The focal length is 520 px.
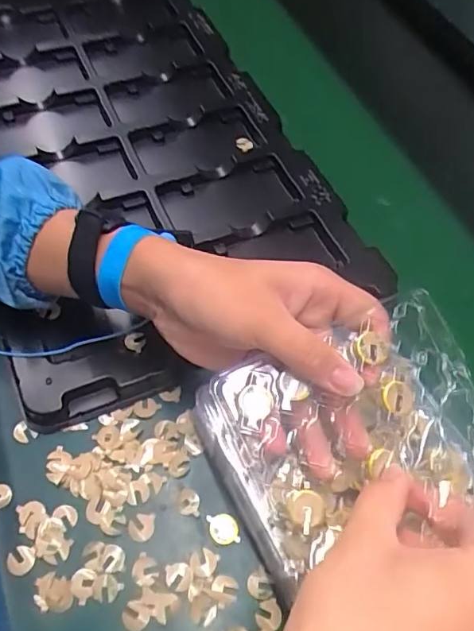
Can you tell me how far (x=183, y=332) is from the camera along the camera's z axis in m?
0.328

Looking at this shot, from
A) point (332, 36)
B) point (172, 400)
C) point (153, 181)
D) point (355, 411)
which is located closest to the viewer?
point (355, 411)

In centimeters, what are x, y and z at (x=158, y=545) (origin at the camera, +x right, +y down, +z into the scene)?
(-5.4, 15.9, 34.9)

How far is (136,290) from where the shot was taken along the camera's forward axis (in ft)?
1.095

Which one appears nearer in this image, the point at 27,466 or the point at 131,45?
the point at 27,466

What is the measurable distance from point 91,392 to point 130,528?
0.105 m

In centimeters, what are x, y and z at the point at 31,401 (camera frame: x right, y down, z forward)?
(-15.4, 6.5, 37.8)

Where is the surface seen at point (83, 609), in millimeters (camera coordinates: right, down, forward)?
(-99, 190, 324)

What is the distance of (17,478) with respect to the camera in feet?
1.192

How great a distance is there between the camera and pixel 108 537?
34.7cm

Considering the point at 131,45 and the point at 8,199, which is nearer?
the point at 8,199

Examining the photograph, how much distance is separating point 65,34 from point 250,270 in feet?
1.588

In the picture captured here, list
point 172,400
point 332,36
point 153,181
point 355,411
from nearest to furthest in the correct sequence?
point 355,411 < point 172,400 < point 153,181 < point 332,36

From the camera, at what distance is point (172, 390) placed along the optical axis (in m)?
0.406

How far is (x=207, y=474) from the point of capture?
1.238 ft

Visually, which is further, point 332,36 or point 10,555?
point 332,36

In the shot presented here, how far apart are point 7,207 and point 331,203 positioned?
0.296m

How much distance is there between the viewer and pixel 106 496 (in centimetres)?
36.1

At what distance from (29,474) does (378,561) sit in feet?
0.844

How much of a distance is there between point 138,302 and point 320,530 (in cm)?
17.7

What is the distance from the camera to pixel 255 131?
56.7 centimetres

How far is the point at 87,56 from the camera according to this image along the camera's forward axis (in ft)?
1.924

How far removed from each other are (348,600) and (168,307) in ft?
0.612
